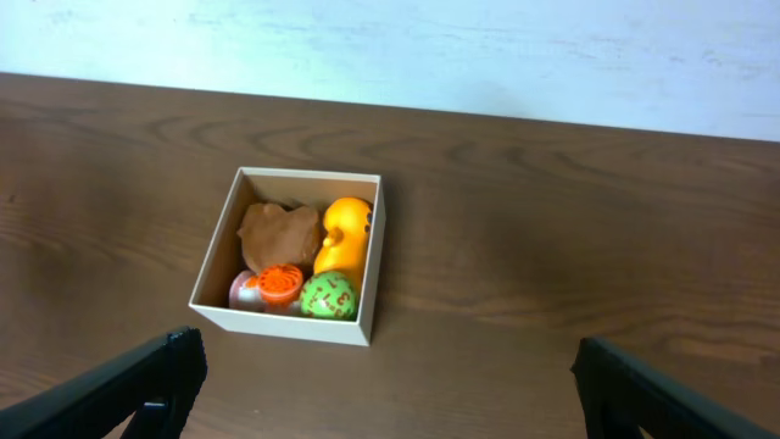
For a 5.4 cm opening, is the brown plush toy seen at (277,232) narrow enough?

No.

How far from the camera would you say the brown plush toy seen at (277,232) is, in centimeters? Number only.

48.5

